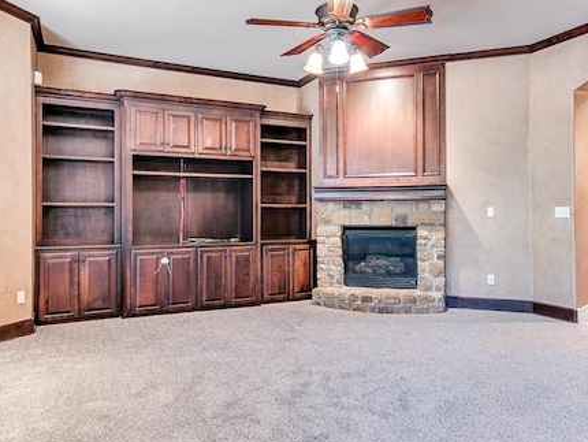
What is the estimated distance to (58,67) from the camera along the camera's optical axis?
526 cm

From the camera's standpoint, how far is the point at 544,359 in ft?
11.8

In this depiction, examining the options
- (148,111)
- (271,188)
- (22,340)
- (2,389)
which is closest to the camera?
(2,389)

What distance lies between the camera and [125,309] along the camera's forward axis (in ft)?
16.7

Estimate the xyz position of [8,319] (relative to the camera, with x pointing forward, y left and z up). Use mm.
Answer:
(4247, 2572, -885)

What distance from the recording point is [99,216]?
5441mm

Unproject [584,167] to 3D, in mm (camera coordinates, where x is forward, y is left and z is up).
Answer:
(4835, -3100, 571)

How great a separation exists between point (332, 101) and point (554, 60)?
250 cm

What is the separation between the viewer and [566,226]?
4.80 metres

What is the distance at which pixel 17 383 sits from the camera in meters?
3.18

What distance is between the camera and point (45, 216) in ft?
17.1

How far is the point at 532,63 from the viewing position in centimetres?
507

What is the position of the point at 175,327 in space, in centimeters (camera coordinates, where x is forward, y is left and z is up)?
(468, 118, -106)

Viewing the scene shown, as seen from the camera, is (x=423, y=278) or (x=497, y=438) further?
(x=423, y=278)

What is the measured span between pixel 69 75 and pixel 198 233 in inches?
93.2

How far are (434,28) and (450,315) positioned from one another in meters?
3.04

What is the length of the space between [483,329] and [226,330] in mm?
2523

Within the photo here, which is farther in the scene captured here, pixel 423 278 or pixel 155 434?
pixel 423 278

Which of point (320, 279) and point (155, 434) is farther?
point (320, 279)

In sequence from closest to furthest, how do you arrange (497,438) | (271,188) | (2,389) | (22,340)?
(497,438) < (2,389) < (22,340) < (271,188)

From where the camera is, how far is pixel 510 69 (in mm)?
5166

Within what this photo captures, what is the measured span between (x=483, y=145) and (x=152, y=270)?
4039 millimetres

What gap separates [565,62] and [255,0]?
3282 millimetres
